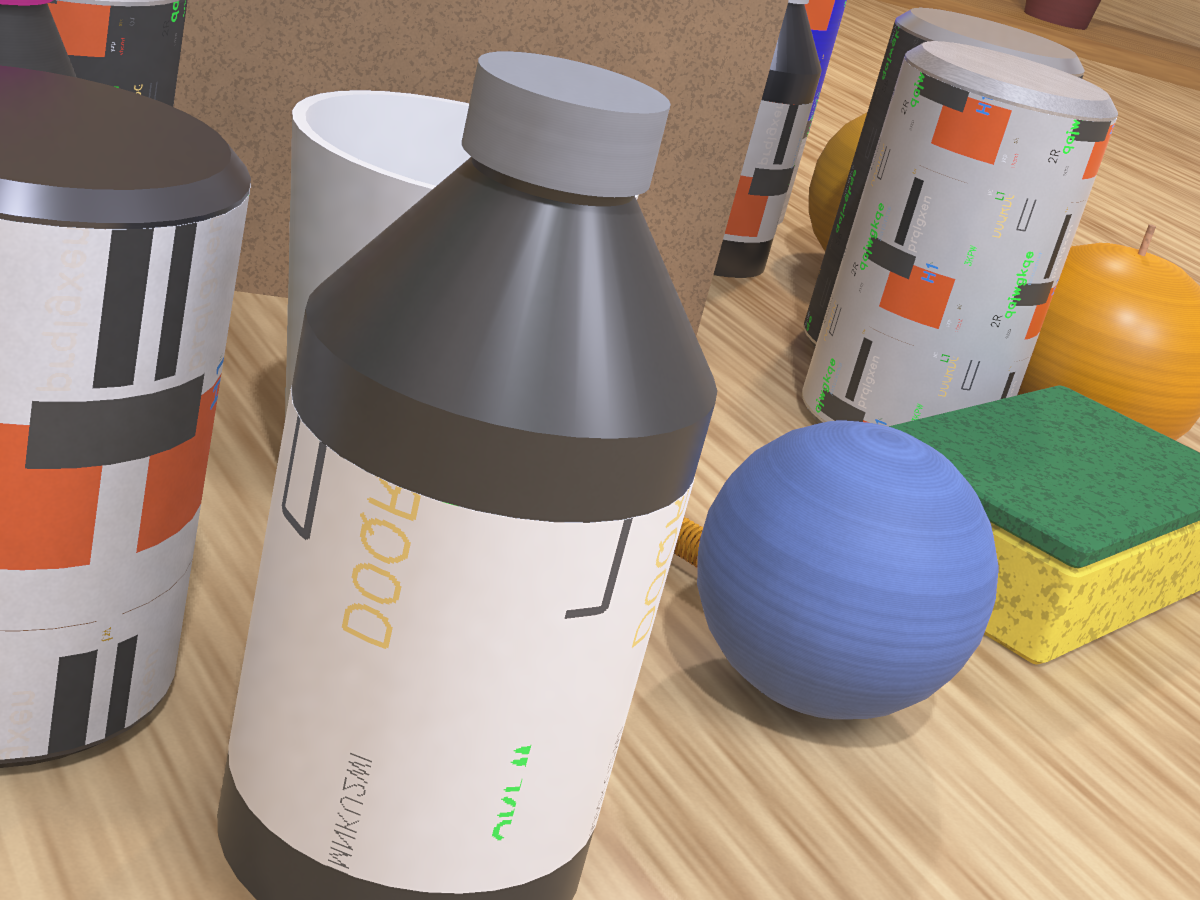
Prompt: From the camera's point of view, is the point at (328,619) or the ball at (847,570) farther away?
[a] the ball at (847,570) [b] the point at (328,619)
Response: a

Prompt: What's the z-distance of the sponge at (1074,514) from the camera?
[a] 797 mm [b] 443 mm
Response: b

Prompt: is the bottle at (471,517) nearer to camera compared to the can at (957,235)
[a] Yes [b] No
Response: a

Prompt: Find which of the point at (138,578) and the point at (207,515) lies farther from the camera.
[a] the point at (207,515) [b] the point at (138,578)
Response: a

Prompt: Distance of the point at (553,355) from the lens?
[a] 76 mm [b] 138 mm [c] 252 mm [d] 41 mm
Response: c

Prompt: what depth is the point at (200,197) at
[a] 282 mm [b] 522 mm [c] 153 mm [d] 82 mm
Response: a

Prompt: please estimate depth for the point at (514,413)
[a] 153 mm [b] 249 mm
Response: b

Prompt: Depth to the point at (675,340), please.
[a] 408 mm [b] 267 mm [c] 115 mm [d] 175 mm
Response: b

